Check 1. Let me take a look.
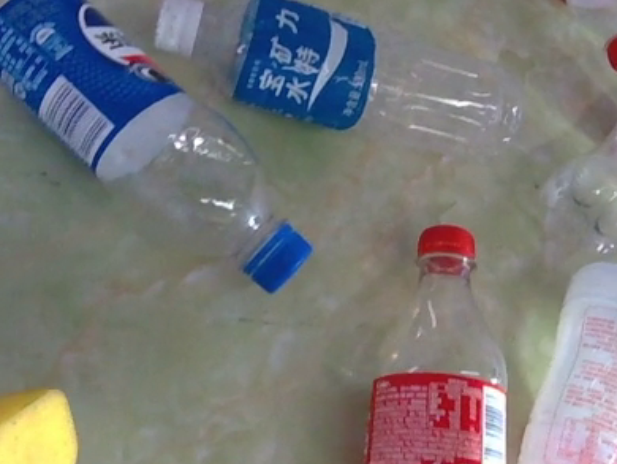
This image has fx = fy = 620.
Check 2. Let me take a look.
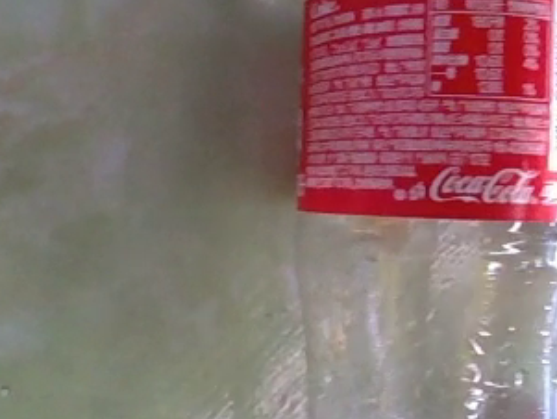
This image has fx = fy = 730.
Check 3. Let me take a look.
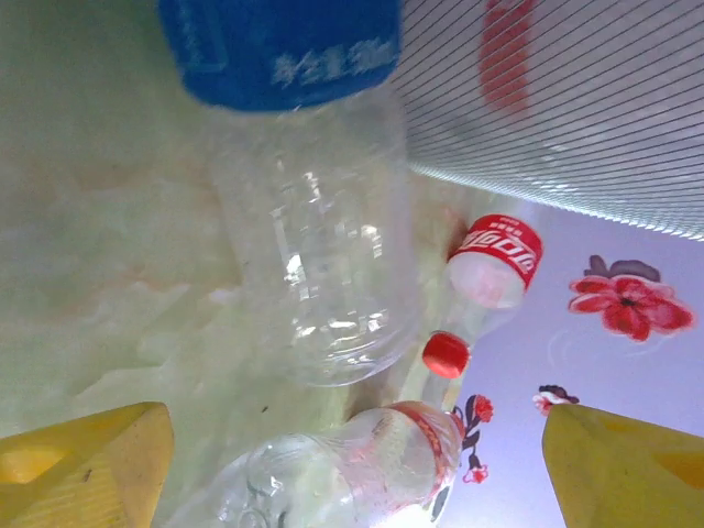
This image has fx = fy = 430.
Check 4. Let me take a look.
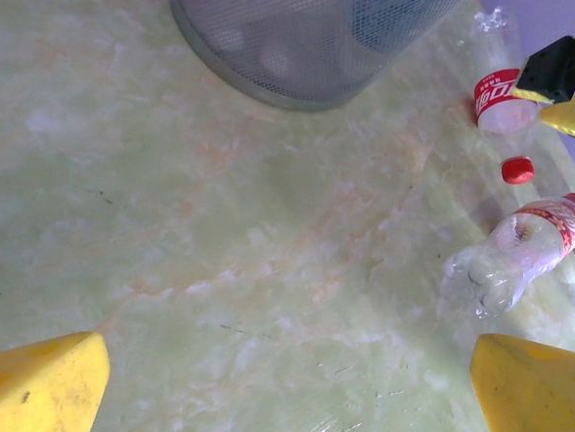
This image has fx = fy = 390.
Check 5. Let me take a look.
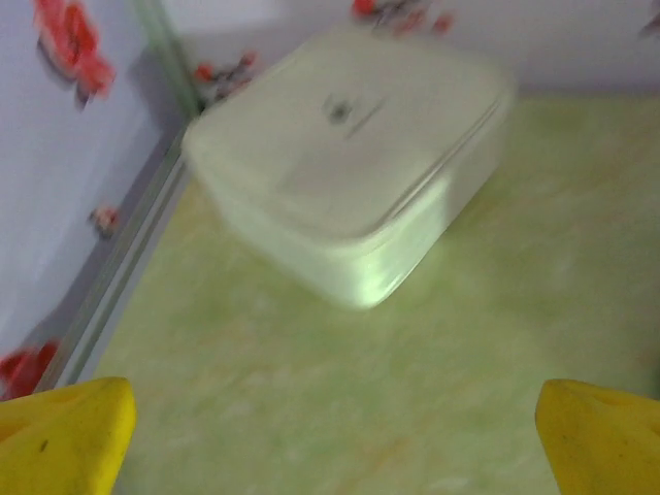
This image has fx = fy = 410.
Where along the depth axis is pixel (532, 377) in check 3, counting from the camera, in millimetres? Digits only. 507
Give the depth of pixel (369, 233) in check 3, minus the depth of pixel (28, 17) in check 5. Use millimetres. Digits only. -129
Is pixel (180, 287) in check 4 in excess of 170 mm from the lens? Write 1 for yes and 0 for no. 1
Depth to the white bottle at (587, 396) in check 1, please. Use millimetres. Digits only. 293
